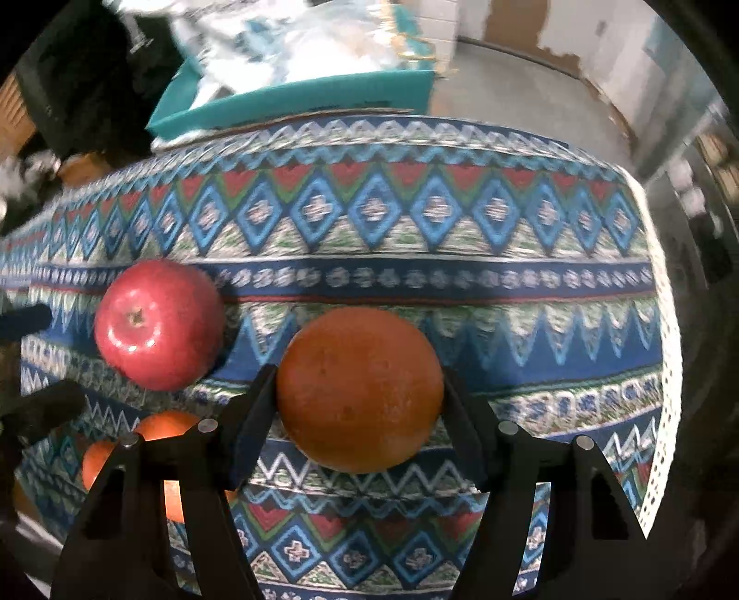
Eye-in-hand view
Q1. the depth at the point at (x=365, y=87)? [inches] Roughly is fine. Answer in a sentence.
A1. The range from the camera to the point at (x=365, y=87) is 9 inches.

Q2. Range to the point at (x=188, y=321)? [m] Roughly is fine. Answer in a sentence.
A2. The camera sees the point at (x=188, y=321) at a depth of 0.11 meters.

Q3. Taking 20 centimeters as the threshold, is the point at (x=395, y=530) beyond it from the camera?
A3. no

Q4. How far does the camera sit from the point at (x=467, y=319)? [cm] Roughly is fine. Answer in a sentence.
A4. Relative to the camera, the point at (x=467, y=319) sits at a depth of 15 centimeters.

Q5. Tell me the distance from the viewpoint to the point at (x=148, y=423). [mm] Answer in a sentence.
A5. The point at (x=148, y=423) appears at a camera distance of 103 millimeters.

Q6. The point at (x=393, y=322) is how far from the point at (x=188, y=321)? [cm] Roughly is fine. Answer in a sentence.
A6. The direct distance between the point at (x=188, y=321) and the point at (x=393, y=322) works out to 9 centimeters.

